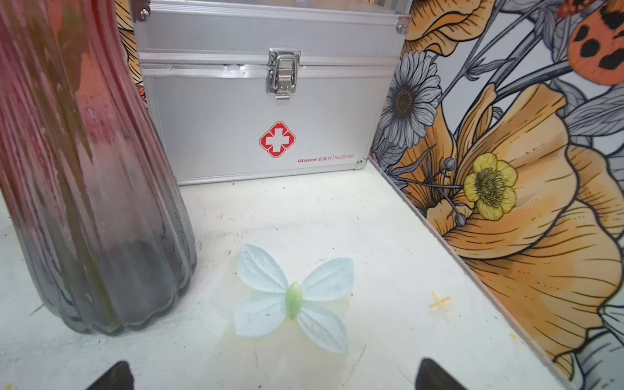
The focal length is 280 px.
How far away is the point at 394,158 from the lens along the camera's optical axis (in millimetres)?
477

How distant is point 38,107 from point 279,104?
21.2 cm

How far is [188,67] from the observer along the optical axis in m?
0.234

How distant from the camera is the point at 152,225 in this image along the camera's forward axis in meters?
0.152

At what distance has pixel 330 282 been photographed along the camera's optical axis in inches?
9.64

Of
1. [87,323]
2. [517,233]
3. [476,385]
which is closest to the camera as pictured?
[87,323]

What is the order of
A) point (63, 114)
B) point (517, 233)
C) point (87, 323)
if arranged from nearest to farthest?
point (63, 114)
point (87, 323)
point (517, 233)

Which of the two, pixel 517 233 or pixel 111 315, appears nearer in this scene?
pixel 111 315

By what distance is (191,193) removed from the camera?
0.294 metres

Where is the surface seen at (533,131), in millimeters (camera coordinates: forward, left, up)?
(289, -196, 52)

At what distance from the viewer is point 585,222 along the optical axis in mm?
257

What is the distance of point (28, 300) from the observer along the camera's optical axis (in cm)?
17.8

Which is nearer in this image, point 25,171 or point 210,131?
point 25,171

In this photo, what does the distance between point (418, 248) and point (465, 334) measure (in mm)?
82

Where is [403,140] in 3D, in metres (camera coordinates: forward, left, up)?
(0.455, -0.133, 0.076)

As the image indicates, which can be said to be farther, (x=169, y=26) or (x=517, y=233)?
(x=517, y=233)

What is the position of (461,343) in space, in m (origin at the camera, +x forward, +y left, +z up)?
(0.226, -0.111, -0.106)

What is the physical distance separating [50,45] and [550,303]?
1.275 feet

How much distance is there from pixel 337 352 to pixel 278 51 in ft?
0.788

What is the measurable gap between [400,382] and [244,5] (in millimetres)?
292

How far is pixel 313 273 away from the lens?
24.8 cm

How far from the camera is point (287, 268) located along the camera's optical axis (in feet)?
0.807

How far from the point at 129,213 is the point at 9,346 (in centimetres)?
13.0
